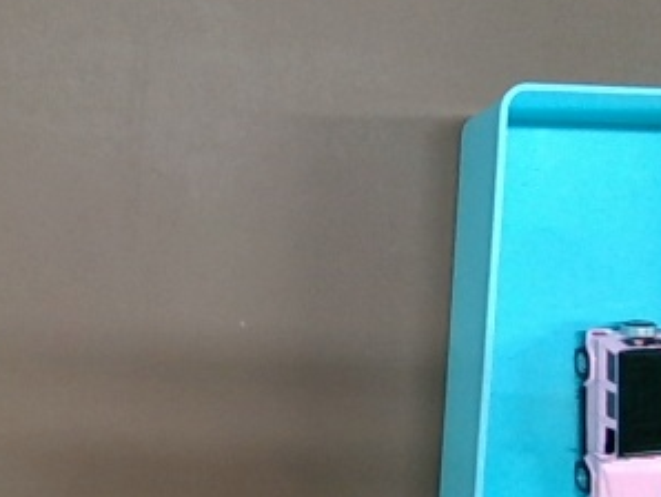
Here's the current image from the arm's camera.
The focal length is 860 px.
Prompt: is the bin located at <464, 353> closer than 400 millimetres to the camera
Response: No.

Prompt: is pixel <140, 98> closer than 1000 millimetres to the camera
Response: Yes.

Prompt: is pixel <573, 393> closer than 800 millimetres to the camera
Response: Yes.

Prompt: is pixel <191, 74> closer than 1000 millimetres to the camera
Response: Yes.

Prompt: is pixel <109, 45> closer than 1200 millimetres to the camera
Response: Yes.

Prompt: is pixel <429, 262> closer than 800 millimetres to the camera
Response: Yes.

